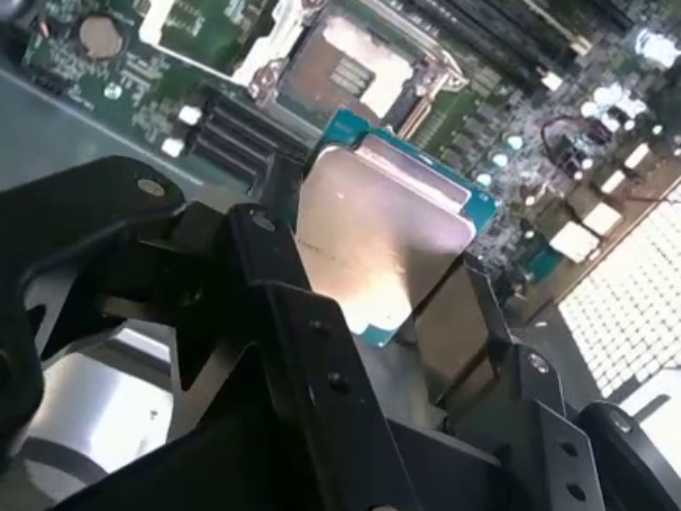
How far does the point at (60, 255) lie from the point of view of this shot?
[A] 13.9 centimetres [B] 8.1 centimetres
B
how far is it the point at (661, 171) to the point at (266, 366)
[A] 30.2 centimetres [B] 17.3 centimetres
A
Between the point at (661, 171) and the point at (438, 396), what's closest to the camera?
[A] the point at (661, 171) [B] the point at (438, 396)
B
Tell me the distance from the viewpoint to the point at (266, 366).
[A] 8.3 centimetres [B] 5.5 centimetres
A
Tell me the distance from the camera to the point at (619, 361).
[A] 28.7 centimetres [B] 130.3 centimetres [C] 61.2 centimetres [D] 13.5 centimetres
A
